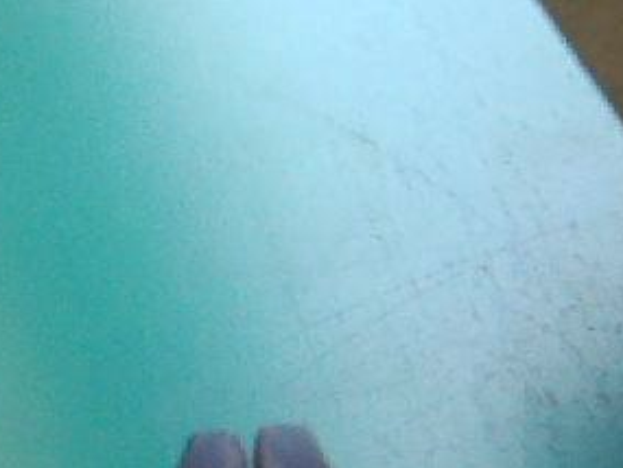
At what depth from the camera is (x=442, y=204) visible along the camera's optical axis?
0.45m

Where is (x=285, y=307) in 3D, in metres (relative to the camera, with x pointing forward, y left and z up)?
(0.437, 0.011, -0.030)

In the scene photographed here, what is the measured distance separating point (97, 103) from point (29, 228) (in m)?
0.07

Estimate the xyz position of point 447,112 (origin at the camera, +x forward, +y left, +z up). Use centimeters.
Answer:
(47.4, -5.8, 5.3)

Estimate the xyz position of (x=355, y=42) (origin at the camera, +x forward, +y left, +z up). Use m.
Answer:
(0.502, -0.020, 0.089)

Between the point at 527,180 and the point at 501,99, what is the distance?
0.04 meters

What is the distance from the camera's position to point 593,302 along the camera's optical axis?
16.46 inches

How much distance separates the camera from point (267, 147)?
47.9 centimetres

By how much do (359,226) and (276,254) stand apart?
37 mm

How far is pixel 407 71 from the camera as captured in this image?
48.9cm

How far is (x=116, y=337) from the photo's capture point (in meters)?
0.44

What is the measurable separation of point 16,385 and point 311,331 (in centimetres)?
12.3

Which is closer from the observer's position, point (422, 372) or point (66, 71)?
point (422, 372)

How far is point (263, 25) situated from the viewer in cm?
51.6

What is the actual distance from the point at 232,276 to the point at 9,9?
0.21 meters

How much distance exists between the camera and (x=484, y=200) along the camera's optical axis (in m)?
0.45

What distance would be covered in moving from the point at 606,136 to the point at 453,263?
0.09 m

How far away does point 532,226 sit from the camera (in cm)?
43.9

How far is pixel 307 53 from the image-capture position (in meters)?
0.50
